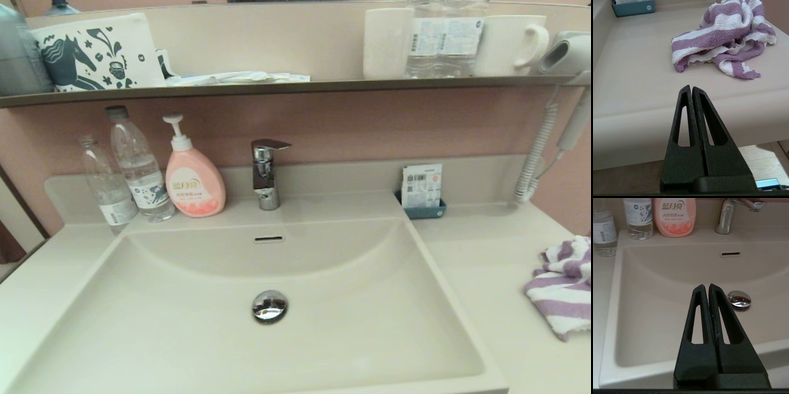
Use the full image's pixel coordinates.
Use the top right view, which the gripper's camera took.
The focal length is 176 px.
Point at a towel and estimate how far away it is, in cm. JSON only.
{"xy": [723, 40], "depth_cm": 26.5}
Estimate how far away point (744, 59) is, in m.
0.285
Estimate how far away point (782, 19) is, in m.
0.515
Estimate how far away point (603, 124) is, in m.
0.214
